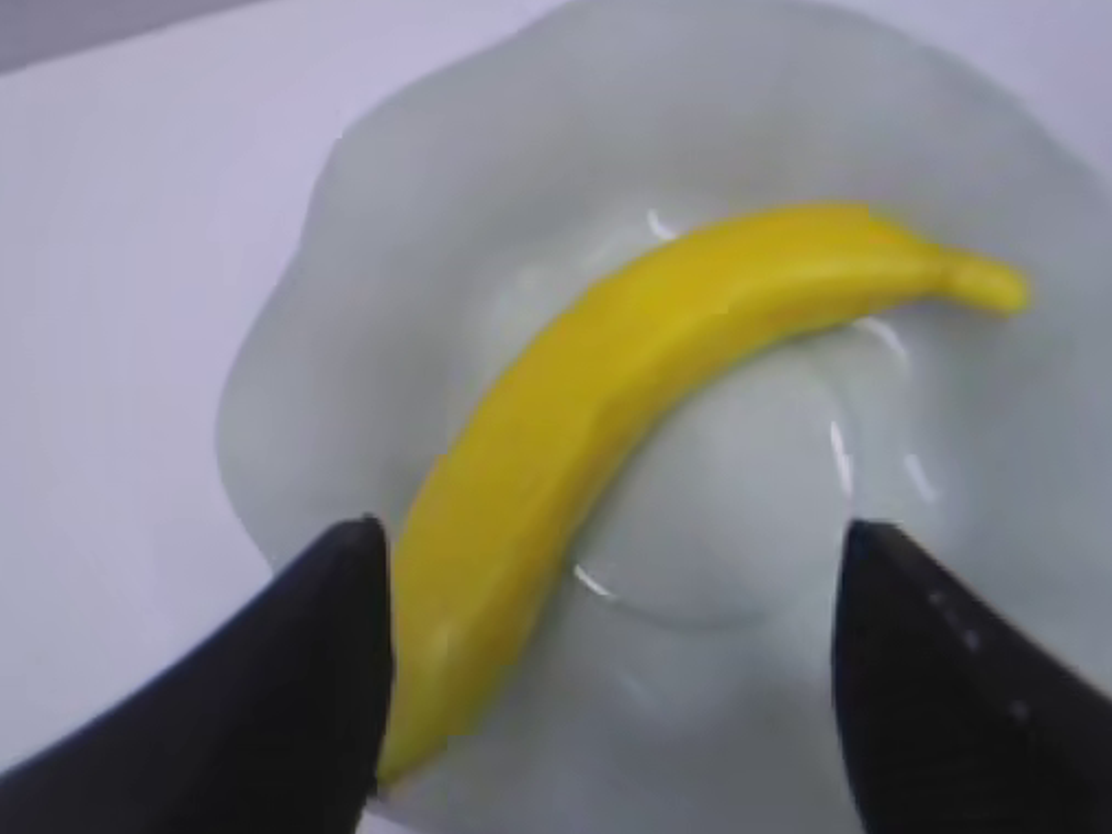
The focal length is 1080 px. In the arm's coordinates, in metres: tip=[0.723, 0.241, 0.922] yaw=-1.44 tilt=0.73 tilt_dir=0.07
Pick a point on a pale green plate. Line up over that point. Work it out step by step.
Pale green plate: at (1027, 196)
Going straight down, the gripper lands at: (562, 660)
Offset right in the image ≈ 0.110 m
Offset up in the image ≈ 0.109 m
Image right, in the arm's axes = (cos(yaw), sin(yaw)) = (cos(-1.44), sin(-1.44)) = (0.130, -0.991)
Image up, in the arm's axes = (-sin(yaw), cos(yaw)) = (0.991, 0.130)
Move = offset right * image right + offset up * image up = 0.110 * (0.130, -0.991) + 0.109 * (0.991, 0.130) = (0.122, -0.095) m
Target = tip + move = (0.723, 0.241) + (0.122, -0.095) = (0.845, 0.146) m
Length of the move = sqrt(0.122^2 + (-0.095)^2) = 0.155 m
Lined up before moving (within 0.02 m)? 0.155 >= 0.02, so no
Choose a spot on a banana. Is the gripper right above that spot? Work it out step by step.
Banana: at (632, 372)
Going straight down, the gripper lands at: (562, 660)
Offset right in the image ≈ 0.013 m
Offset up in the image ≈ 0.061 m
Image right, in the arm's axes = (cos(yaw), sin(yaw)) = (cos(-1.44), sin(-1.44)) = (0.130, -0.991)
Image up, in the arm's axes = (-sin(yaw), cos(yaw)) = (0.991, 0.130)
Move = offset right * image right + offset up * image up = 0.013 * (0.130, -0.991) + 0.061 * (0.991, 0.130) = (0.062, -0.005) m
Target = tip + move = (0.723, 0.241) + (0.062, -0.005) = (0.785, 0.236) m
Length of the move = sqrt(0.062^2 + (-0.005)^2) = 0.062 m
Lined up (within 0.02 m)? 0.062 >= 0.02, so no
